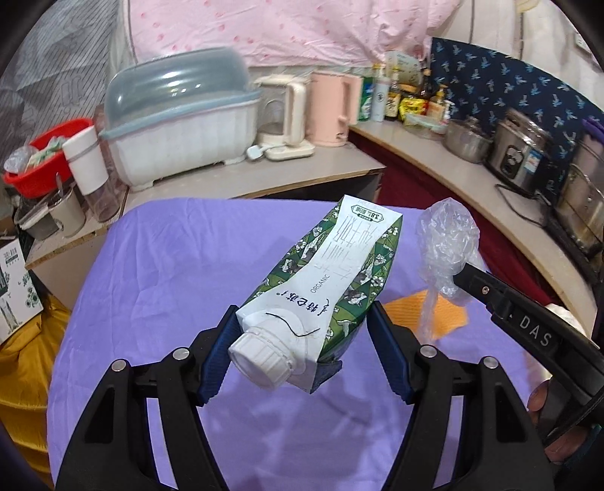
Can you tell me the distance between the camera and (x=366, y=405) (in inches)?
7.19

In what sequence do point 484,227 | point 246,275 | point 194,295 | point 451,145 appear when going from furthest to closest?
point 451,145 → point 484,227 → point 246,275 → point 194,295

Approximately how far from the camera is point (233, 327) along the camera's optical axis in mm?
98

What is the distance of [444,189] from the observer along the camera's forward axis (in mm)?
522

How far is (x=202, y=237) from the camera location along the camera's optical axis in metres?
0.321

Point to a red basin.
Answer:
(41, 166)

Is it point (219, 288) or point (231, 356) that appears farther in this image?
point (219, 288)

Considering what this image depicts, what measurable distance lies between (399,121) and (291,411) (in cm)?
104.2

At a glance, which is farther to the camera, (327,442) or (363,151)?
(363,151)

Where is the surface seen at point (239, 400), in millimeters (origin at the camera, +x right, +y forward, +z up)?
(-60, 179, -147)

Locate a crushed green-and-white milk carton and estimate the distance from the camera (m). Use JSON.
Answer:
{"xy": [332, 275], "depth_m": 0.121}

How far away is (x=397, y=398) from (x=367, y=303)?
16.4 centimetres

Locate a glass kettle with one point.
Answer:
(281, 113)

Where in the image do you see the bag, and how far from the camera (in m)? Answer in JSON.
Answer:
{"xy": [447, 241], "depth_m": 0.146}

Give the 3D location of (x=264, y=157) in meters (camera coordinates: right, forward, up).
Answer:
(-0.104, 0.598, 0.240)

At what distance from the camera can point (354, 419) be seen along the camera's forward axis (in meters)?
0.173

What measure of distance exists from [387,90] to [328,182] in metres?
0.533

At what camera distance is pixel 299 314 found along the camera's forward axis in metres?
0.100

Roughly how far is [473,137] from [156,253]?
2.995ft

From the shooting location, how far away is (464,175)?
1.729 feet

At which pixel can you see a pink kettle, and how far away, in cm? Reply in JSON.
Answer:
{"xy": [332, 109], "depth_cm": 60.6}

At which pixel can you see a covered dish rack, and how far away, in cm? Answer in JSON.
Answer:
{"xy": [181, 124], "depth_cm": 40.2}

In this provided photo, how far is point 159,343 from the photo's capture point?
0.670 ft
